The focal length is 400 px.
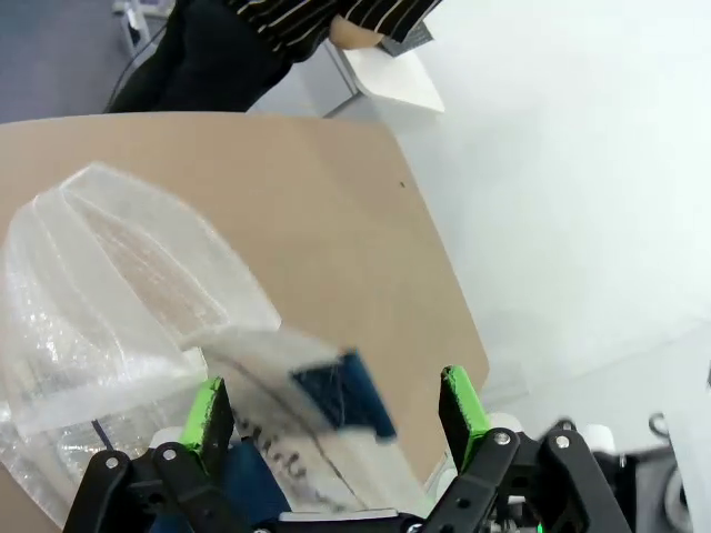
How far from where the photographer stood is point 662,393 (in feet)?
3.822

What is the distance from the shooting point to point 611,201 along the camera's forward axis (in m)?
1.139

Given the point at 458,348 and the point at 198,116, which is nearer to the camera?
the point at 198,116

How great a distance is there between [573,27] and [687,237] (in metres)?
0.804

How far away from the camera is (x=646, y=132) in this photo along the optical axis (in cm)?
101.9

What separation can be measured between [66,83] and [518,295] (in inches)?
74.01

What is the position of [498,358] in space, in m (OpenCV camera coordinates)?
(0.530, 0.282, 1.502)

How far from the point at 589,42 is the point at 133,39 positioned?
1770 millimetres

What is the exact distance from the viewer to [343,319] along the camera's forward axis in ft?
1.768

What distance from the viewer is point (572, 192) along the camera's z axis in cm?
120.0

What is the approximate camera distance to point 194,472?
8.5 cm

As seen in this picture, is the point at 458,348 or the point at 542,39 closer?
the point at 458,348

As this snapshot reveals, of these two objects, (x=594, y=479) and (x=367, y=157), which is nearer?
(x=594, y=479)

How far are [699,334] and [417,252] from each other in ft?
3.758

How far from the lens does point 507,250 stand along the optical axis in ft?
4.493

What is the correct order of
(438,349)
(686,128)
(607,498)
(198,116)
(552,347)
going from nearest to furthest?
(607,498) < (198,116) < (438,349) < (686,128) < (552,347)

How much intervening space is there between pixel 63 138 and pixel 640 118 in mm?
1456

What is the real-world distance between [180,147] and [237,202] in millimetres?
95

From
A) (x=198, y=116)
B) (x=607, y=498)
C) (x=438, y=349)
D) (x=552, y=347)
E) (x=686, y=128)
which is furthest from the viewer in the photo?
(x=552, y=347)

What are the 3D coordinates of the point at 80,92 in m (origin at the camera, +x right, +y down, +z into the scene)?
(-1.060, -0.726, 1.113)

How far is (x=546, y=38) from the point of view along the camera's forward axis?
42.82 inches

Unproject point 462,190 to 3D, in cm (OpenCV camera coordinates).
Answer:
(36.0, -35.0, 139.9)

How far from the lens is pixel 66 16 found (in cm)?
106.8
